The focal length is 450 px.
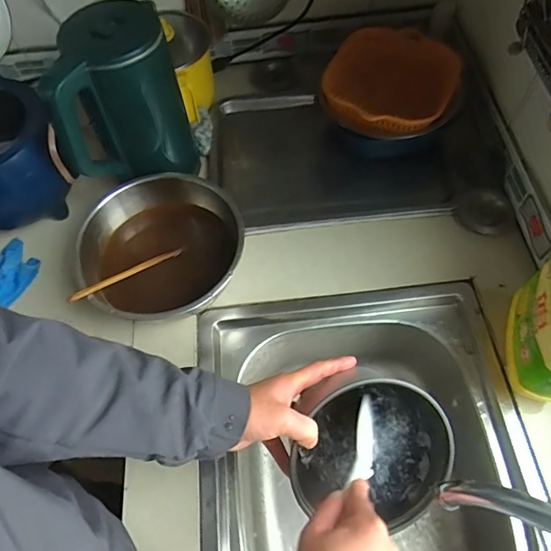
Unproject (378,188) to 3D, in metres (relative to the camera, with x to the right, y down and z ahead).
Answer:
(0.165, -0.139, 0.719)

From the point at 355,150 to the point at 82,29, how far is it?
43.2 cm

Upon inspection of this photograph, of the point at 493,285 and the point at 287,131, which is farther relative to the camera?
the point at 287,131

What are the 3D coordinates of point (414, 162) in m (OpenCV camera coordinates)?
(0.228, -0.185, 0.735)

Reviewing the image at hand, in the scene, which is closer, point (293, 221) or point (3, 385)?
point (3, 385)

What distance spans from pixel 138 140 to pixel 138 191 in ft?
0.788

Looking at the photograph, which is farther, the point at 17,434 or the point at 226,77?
the point at 226,77

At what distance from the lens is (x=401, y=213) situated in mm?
696

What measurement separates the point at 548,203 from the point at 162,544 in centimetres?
64.9

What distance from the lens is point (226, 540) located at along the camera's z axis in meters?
0.512

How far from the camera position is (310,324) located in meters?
0.639

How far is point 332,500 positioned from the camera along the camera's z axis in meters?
0.391

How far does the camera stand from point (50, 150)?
64.3 cm

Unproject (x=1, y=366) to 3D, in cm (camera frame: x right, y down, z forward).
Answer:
(-18.8, 6.2, 30.8)

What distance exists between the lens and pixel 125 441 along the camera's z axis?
35.1 cm

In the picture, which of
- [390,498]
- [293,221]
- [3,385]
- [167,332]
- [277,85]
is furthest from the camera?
[277,85]

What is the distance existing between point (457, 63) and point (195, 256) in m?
0.490

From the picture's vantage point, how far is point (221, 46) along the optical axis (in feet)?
2.724

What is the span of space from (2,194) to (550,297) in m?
0.702

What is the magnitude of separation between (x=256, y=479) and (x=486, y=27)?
2.571ft

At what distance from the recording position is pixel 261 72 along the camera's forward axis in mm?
866

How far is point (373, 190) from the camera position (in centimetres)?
71.7

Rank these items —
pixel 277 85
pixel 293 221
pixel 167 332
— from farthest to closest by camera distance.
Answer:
pixel 277 85
pixel 293 221
pixel 167 332
